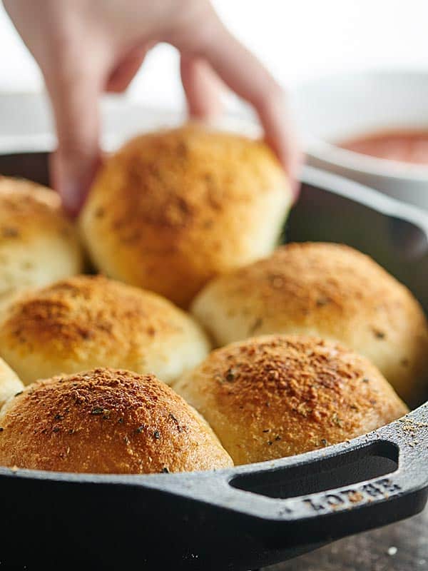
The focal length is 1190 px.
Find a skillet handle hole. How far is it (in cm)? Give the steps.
Position in the image: (323, 472)
Opposite edges: (232, 486), (397, 457)
Span in the image = sqrt((397 - 232)**2 + (486 - 457)**2) = 168 px
True span ~ 4.9 cm
Depth = focal length * true span / span in the image = 1190 * 4.9 / 168 = 34.7 cm
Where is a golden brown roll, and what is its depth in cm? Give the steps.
Position in the image: (287, 395)
Opposite edges: (174, 387), (405, 406)
Span in the image = sqrt((405 - 174)**2 + (406 - 387)**2) = 232 px
True span ~ 7.5 cm
Depth = focal length * true span / span in the image = 1190 * 7.5 / 232 = 38.5 cm
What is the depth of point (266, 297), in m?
0.443
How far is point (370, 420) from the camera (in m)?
0.383
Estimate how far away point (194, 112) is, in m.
0.570
